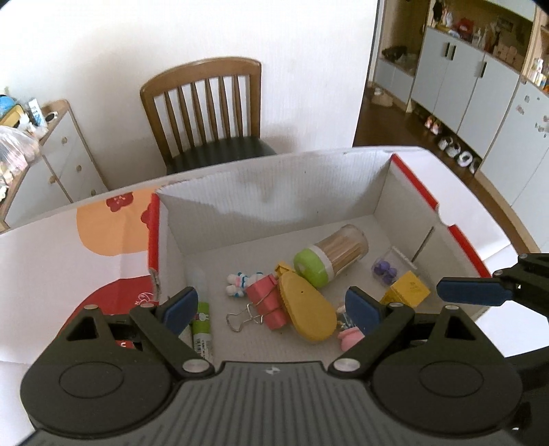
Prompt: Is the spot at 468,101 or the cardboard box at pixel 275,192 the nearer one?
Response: the cardboard box at pixel 275,192

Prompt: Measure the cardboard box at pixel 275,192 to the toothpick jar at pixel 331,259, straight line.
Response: approximately 9.6 cm

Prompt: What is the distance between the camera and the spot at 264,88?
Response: approximately 94.4 cm

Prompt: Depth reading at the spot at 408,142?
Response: approximately 182.7 cm

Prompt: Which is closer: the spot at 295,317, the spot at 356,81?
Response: the spot at 295,317

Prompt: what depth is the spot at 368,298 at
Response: approximately 12.2 cm

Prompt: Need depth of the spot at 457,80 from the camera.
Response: approximately 139.4 cm

